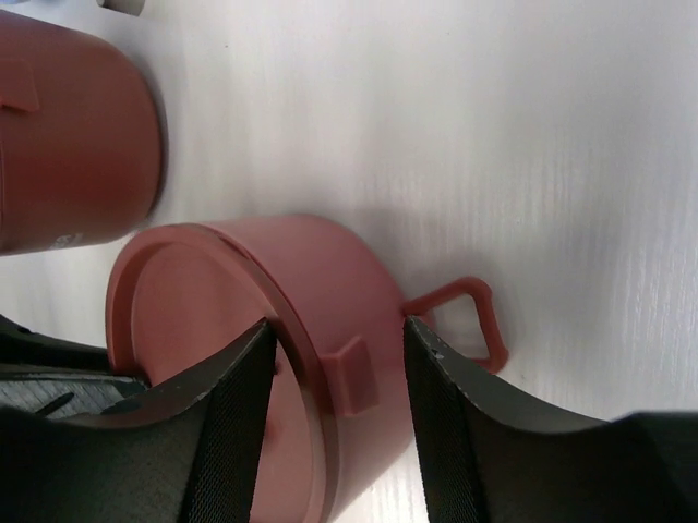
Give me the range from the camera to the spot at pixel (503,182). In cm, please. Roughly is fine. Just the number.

16

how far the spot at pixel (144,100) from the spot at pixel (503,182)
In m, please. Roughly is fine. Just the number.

0.22

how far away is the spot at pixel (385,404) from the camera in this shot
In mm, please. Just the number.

155

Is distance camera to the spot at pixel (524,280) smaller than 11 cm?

No.

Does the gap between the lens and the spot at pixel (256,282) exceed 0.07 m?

Yes.

